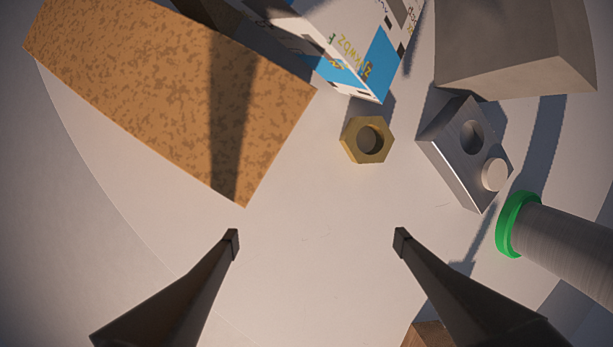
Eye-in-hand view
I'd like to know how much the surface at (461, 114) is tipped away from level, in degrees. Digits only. 1
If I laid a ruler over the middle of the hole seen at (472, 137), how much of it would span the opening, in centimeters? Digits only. 3.2
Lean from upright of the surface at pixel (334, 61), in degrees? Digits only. 0
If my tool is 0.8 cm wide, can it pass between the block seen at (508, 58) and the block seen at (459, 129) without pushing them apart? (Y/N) N
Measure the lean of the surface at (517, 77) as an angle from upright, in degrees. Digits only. 0
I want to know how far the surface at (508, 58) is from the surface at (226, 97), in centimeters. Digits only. 17.7
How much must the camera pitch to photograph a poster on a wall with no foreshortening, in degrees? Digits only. 80
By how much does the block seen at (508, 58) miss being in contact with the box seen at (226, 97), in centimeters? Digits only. 13.0
